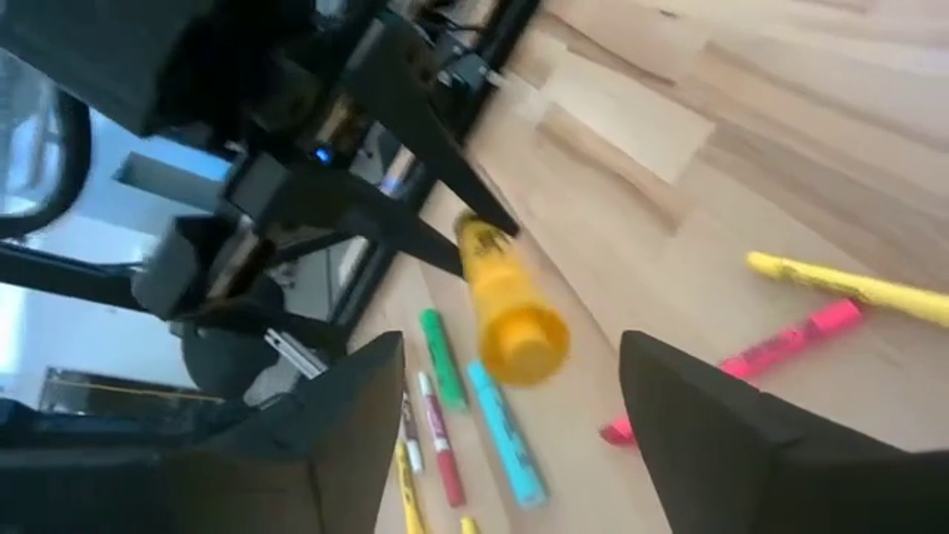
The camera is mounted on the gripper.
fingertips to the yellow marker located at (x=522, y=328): 18 mm
